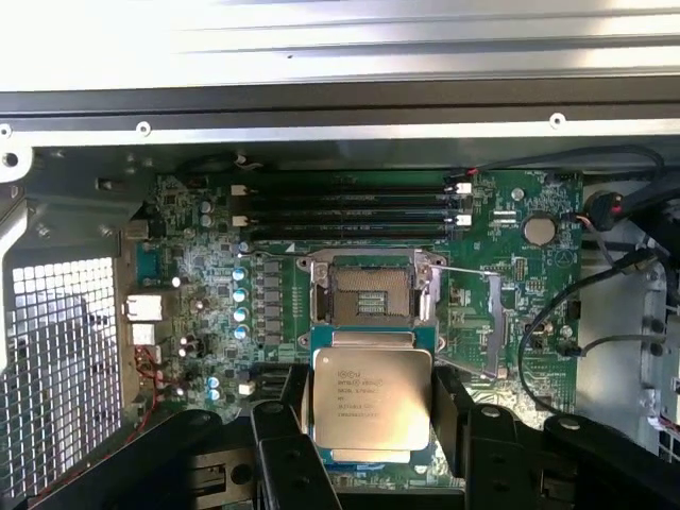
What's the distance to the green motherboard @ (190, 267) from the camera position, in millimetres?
about 303 millimetres
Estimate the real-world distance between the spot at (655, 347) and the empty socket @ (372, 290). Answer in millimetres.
about 211 millimetres
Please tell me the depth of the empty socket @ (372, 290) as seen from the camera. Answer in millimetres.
about 290 millimetres
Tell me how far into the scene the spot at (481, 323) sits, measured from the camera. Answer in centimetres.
about 29.4 centimetres
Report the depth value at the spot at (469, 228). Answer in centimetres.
about 28.8 centimetres
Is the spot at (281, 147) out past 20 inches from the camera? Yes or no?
no
